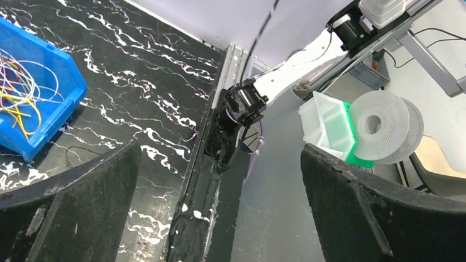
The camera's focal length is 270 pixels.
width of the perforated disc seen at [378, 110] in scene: 5.7 inches
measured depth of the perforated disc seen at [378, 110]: 29.5 inches
